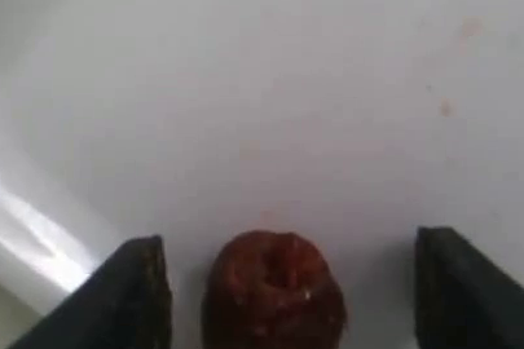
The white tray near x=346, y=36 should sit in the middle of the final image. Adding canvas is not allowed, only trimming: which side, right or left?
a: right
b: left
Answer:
b
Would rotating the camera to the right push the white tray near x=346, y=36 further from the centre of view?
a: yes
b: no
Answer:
b
